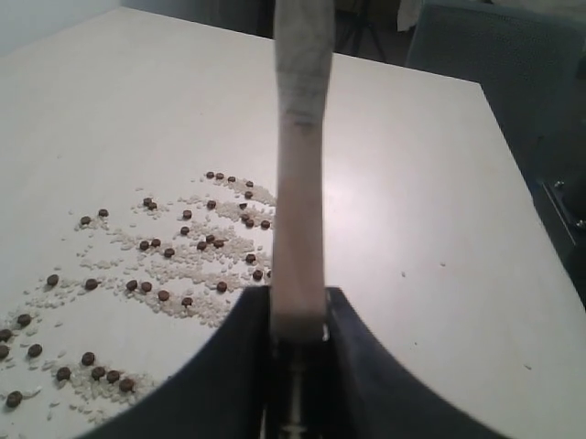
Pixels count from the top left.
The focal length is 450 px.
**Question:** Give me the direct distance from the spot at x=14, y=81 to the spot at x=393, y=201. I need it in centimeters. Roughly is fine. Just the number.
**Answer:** 46

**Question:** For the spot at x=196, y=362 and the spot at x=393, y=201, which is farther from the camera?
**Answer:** spot at x=393, y=201

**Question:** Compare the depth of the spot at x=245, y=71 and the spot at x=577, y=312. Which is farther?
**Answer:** spot at x=245, y=71

